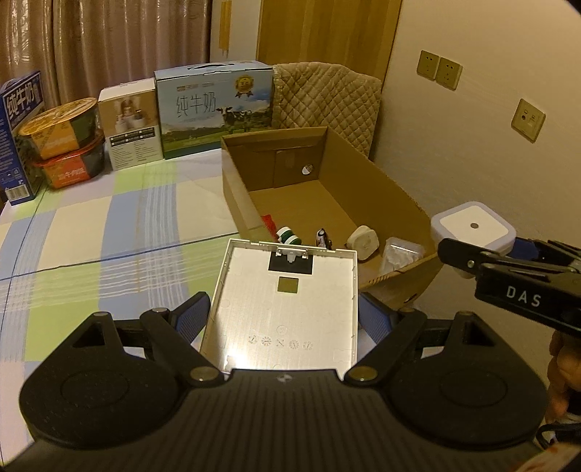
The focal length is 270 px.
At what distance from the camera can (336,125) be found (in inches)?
33.29

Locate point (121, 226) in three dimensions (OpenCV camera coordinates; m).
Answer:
(-0.297, -0.008, 0.432)

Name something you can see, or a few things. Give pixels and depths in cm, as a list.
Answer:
- cardboard box [381,181]: 39.8 cm
- checked table [90,226]: 41.9 cm
- green-and-white roll [289,235]: 41.6 cm
- flat white plastic tray [287,304]: 15.5 cm

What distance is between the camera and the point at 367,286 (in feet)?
0.786

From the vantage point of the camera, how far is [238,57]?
0.791 m

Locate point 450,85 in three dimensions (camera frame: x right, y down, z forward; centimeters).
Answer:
(50.8, -44.3, 62.5)

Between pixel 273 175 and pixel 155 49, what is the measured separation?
3.928ft

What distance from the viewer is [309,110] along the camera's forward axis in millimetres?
771

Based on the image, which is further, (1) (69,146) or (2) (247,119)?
(2) (247,119)

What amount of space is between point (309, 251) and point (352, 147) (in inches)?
12.93

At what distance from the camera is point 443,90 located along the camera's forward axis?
653mm

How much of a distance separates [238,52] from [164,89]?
1.492 ft

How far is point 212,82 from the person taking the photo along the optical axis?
1.704 ft

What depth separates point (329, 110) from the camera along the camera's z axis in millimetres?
801

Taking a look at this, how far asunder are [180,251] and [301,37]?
2.233 ft

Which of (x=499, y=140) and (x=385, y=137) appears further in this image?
(x=385, y=137)

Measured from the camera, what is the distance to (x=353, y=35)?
69.2 centimetres

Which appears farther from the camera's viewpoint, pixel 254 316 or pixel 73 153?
pixel 73 153
